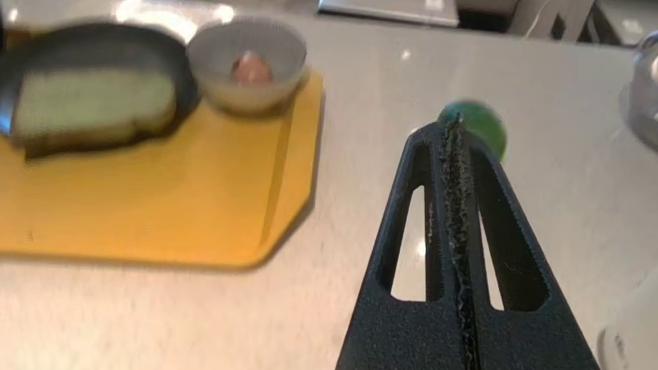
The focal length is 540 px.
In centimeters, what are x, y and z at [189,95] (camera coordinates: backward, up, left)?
(-56.6, 9.1, 13.8)

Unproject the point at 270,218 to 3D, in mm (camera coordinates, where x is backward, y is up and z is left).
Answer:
(-483, -28, 49)

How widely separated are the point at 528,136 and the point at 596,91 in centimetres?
14.1

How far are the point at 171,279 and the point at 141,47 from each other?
27.0 centimetres

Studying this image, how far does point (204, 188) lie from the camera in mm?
509

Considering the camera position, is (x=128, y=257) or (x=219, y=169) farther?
(x=219, y=169)

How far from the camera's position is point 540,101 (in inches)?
24.19

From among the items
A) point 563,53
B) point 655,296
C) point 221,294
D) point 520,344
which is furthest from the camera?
point 563,53

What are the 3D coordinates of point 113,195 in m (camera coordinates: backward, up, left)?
(-0.498, -0.008, 0.185)

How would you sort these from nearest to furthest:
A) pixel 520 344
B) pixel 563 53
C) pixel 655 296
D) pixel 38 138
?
pixel 520 344, pixel 655 296, pixel 38 138, pixel 563 53

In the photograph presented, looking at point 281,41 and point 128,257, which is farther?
point 281,41

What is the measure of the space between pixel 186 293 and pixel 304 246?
0.099 meters

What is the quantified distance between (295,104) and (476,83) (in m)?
0.225

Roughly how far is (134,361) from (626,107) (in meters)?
0.587

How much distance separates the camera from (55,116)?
1.646 feet

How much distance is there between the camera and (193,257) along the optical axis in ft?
1.471

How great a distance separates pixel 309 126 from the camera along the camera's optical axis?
1.737 ft

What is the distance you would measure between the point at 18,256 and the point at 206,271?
0.464 ft

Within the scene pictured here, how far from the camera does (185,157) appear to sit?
53.4 cm

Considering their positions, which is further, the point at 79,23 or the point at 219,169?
the point at 79,23

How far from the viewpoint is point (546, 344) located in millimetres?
77

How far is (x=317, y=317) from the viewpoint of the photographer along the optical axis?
422 millimetres

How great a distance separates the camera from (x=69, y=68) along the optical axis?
0.562 metres
